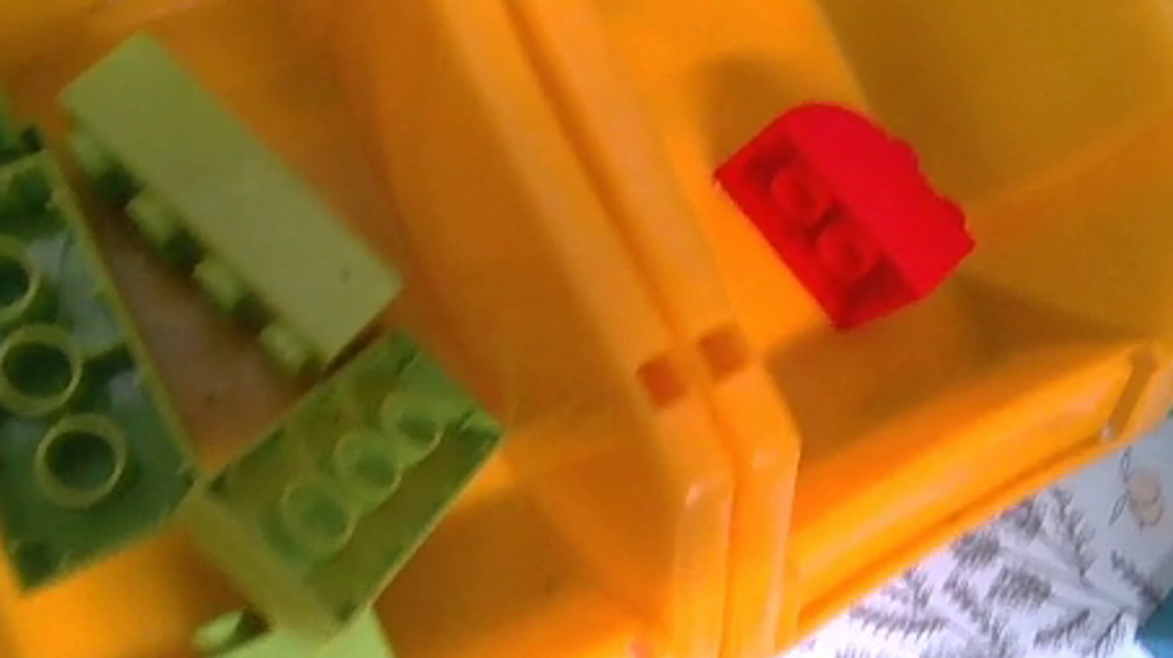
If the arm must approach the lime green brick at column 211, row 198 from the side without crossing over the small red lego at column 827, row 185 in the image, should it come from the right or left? left
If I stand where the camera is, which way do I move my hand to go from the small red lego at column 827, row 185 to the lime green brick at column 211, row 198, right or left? left
